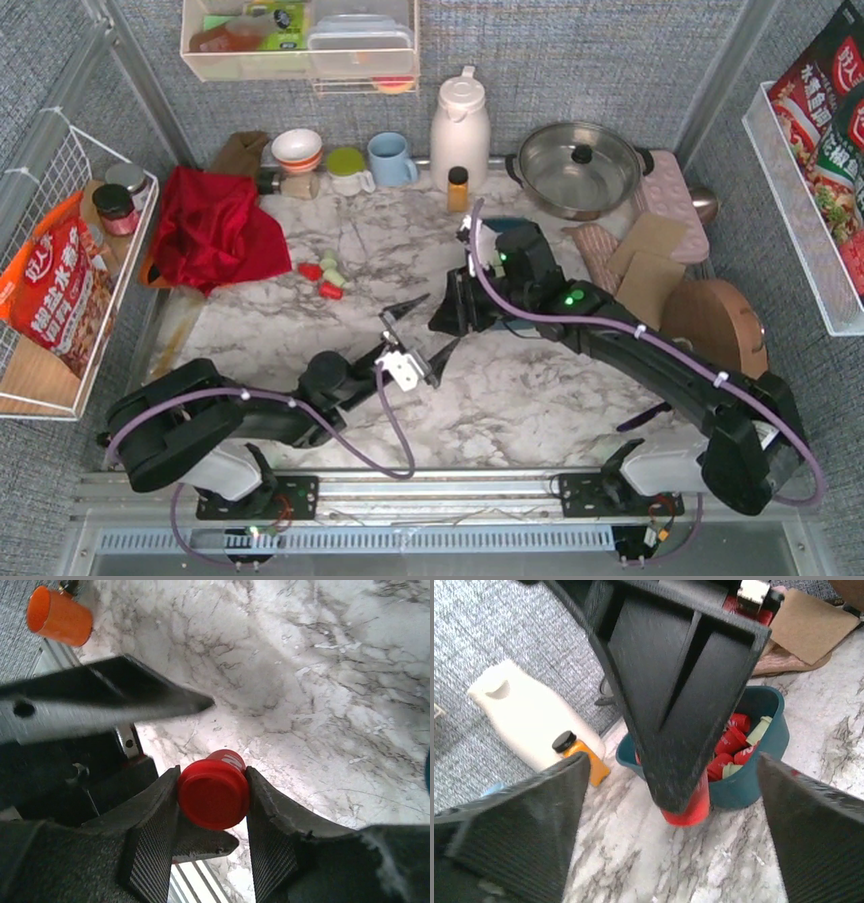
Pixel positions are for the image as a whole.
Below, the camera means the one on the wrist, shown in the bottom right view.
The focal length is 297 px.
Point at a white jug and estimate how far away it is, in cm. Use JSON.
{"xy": [524, 718], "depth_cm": 50.4}
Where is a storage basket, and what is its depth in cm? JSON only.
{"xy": [742, 786], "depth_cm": 30.9}
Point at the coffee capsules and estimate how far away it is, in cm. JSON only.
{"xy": [735, 743], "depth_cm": 39.3}
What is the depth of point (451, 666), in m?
0.550
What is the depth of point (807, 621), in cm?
49.3
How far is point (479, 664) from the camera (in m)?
0.579
